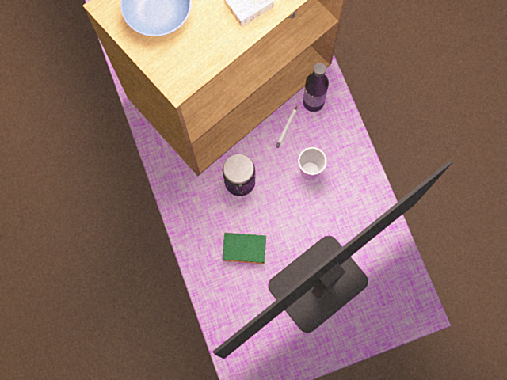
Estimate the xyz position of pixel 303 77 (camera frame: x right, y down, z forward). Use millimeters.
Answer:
(136, -309, 2091)

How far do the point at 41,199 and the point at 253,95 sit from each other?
117.2 centimetres

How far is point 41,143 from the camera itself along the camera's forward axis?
293.8 cm

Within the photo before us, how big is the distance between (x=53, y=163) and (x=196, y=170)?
1.12 metres

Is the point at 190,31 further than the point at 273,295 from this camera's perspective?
No

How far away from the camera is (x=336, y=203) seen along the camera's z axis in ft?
6.61

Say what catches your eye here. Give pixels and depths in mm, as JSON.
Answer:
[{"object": "cup", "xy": [311, 163], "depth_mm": 2038}, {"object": "bottle", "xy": [315, 89], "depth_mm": 1928}]

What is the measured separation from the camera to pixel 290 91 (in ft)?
6.83

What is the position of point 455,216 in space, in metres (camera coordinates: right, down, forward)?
(0.753, 0.099, 2.854)

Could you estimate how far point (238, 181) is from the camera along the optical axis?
6.209 feet

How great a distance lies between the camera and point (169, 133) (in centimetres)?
189.1

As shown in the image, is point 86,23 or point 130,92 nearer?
point 130,92

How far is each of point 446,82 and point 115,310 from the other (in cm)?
153.5

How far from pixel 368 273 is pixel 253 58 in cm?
62.4

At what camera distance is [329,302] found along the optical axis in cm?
194.4

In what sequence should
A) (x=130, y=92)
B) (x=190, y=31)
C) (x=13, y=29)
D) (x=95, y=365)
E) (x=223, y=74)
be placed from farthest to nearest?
(x=13, y=29) → (x=95, y=365) → (x=130, y=92) → (x=223, y=74) → (x=190, y=31)

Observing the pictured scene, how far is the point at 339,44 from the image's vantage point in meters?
3.02

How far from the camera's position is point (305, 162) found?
202.7 cm
